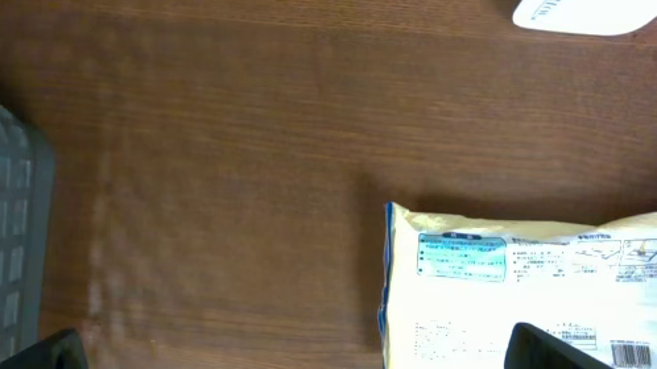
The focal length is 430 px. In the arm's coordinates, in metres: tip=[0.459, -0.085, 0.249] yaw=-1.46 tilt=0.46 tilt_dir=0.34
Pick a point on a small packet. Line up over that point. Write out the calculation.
Small packet: at (586, 281)
Spot straight below the gripper: (335, 238)
Error right in the picture ≈ 0.179 m
Error up in the picture ≈ -0.026 m
Picture right, in the arm's axes = (cos(yaw), sin(yaw)) = (cos(-1.46), sin(-1.46)) = (0.111, -0.994)
Picture up, in the arm's axes = (-sin(yaw), cos(yaw)) = (0.994, 0.111)
Move = error right · picture right + error up · picture up = 0.179 · (0.111, -0.994) + (-0.026) · (0.994, 0.111) = (-0.006, -0.181) m
Goal = tip + move = (0.459, -0.085) + (-0.006, -0.181) = (0.453, -0.266) m
Distance to move = √((-0.006)² + (-0.181)²) = 0.181 m
Lined up already (within 0.02 m)? 0.181 ≥ 0.02, so no
